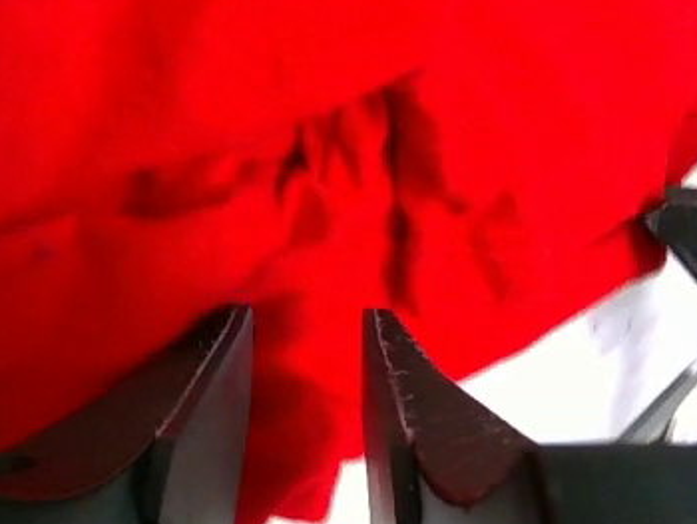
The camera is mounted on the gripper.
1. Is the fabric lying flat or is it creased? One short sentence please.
The fabric is creased and bunched up.
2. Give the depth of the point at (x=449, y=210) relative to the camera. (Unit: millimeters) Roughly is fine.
183
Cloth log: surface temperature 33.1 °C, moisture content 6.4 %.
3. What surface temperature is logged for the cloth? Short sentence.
The cloth's logged surface temperature is 33.1 °C.
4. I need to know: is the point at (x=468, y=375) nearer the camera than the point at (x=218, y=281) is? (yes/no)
No.
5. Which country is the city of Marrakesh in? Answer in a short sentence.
Marrakesh is in Morocco.
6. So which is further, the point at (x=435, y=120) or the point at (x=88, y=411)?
point at (x=435, y=120)
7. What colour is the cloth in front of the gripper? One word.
Red
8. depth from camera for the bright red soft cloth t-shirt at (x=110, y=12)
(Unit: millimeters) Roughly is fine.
103
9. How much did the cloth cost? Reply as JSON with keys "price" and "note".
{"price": null, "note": "can't tell the price from the photo"}
